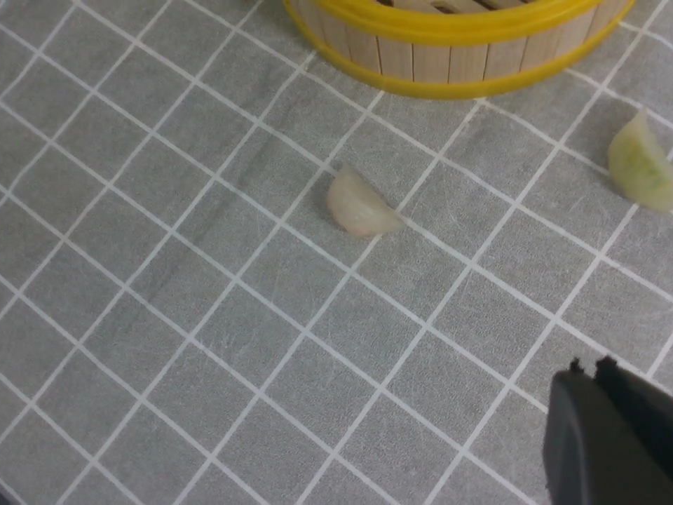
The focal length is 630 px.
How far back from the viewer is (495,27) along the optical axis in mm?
299

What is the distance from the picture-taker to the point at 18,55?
1.365 feet

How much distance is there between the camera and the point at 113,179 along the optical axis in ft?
1.251

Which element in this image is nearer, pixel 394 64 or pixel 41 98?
pixel 394 64

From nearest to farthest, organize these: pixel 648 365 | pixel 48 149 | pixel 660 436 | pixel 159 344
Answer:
1. pixel 660 436
2. pixel 648 365
3. pixel 159 344
4. pixel 48 149

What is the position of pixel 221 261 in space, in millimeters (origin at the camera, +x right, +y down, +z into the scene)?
(-64, 5, 356)

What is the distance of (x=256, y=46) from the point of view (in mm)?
389

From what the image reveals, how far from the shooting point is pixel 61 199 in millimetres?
383

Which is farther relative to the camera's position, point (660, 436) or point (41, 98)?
point (41, 98)

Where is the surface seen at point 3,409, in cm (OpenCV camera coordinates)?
(-18.4, 8.7, 35.2)

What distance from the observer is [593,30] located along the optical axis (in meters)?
0.334

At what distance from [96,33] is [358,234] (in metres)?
0.222

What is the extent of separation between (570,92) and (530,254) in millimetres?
95

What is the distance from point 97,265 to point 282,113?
13.8 cm

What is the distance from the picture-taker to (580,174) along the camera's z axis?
1.111 feet

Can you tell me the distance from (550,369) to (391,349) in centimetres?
7.9

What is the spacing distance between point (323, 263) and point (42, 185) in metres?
0.181

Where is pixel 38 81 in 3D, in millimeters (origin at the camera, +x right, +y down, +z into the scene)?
(-188, -108, 408)

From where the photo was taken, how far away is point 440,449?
31.2 centimetres

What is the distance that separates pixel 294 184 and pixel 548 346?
6.37 inches

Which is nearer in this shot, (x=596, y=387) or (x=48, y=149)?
(x=596, y=387)

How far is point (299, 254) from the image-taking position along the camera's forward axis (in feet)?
1.151

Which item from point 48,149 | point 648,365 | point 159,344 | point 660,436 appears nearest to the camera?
point 660,436
